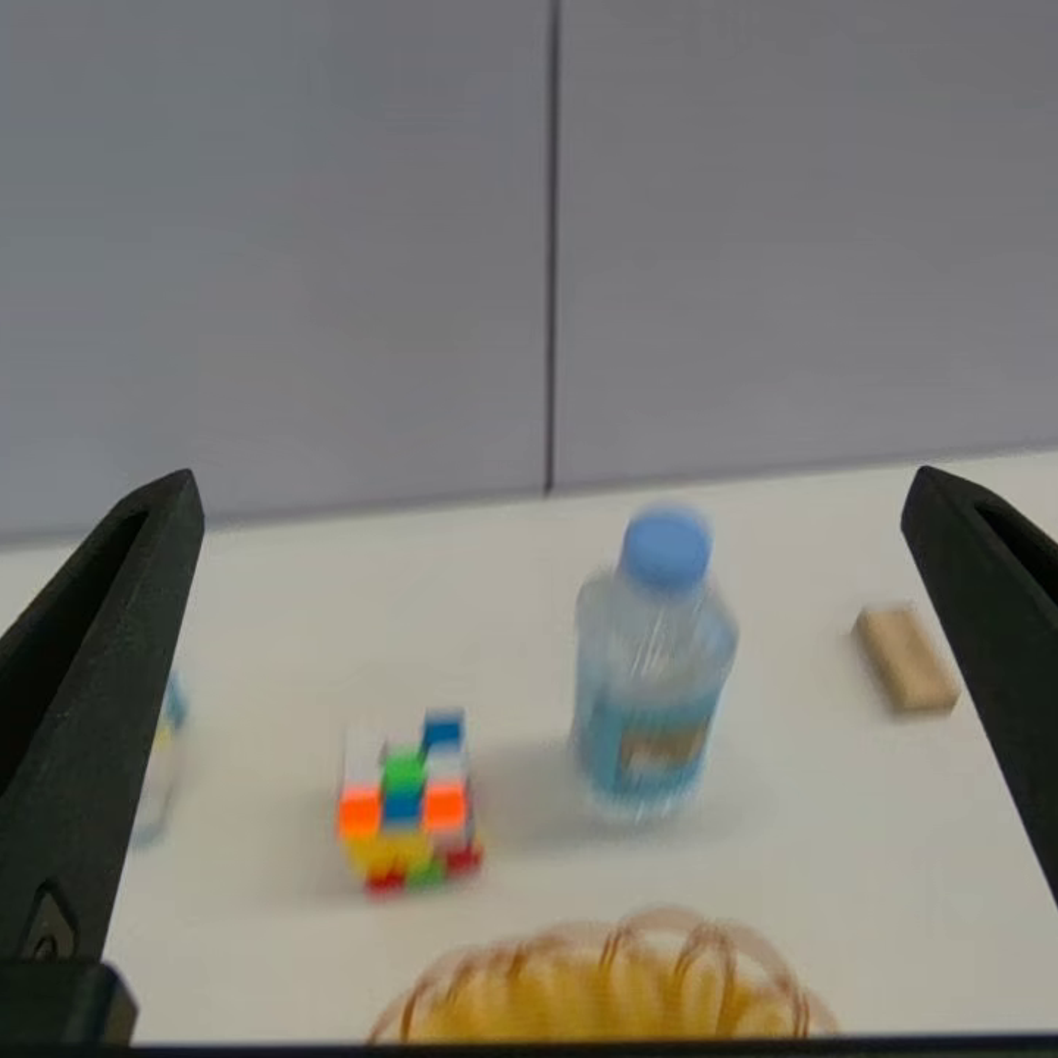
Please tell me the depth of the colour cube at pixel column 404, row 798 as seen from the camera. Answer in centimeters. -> 41.5 cm or so.
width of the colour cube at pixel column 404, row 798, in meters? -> 0.058 m wide.
